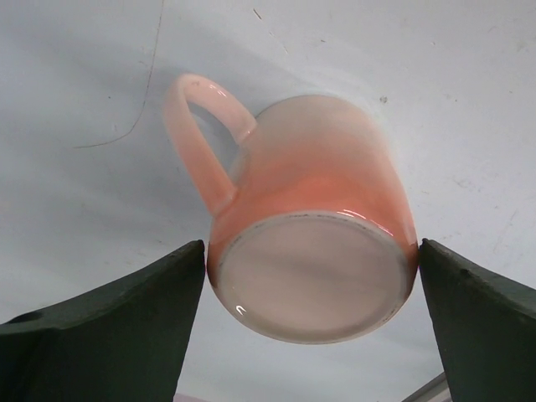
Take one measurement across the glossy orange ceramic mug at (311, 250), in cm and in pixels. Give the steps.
Real span ≈ 11.4 cm
Edge pixels: (270, 107), (337, 341)
Apparent span = √((337 − 270)² + (341 − 107)²) = 243 px
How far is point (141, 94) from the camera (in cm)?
18.4
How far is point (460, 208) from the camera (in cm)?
22.2
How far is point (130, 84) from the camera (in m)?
0.18
